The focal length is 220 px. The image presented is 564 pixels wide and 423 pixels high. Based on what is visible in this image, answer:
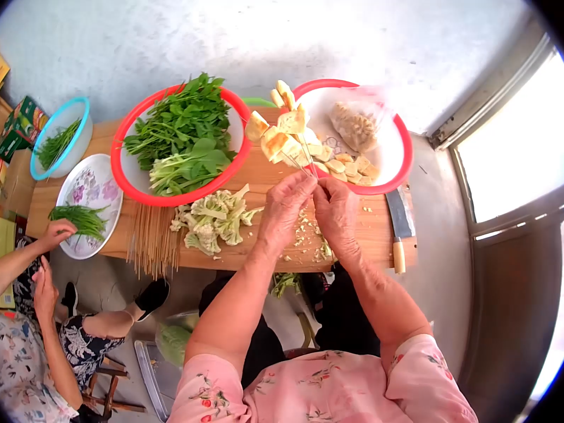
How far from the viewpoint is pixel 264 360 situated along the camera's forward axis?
0.417 metres

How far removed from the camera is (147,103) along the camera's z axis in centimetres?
44.5

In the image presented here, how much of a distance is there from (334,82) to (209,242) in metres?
0.528

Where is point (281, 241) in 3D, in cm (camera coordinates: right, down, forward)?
(-0.1, 4.4, 31.4)

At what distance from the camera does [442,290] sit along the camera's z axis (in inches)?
32.82

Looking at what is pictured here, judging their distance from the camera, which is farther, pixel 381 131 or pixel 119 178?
pixel 381 131

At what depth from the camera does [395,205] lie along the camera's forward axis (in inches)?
22.61

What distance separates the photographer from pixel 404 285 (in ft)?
2.613

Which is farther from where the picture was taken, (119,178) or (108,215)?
(108,215)

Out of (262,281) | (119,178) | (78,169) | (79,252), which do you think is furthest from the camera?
(78,169)

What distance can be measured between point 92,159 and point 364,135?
89.4cm

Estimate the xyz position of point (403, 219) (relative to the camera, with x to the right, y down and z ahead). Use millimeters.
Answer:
(354, 24, 562)

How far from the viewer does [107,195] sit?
51.0 centimetres

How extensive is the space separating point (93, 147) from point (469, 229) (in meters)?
2.891

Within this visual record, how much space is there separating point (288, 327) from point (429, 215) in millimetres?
821

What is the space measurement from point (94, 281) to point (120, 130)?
27.21 inches

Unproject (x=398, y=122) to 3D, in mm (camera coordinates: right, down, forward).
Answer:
(340, -255, 523)

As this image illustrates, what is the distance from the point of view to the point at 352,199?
30.3 cm

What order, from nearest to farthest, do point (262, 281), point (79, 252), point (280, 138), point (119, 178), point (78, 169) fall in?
point (262, 281) < point (280, 138) < point (119, 178) < point (79, 252) < point (78, 169)

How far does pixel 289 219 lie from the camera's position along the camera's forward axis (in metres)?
0.314

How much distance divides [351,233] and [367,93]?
44.3 cm

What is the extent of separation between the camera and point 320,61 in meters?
0.655

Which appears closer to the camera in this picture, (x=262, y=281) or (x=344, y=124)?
(x=262, y=281)
